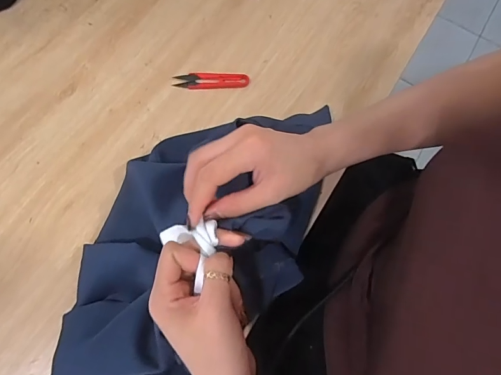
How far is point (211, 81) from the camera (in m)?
0.49
